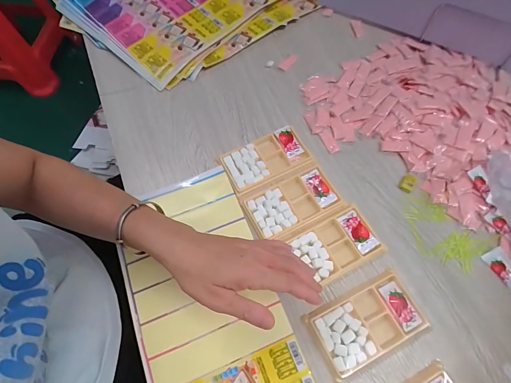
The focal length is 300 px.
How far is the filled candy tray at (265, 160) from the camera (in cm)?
45.9
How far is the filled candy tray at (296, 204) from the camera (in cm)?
43.1
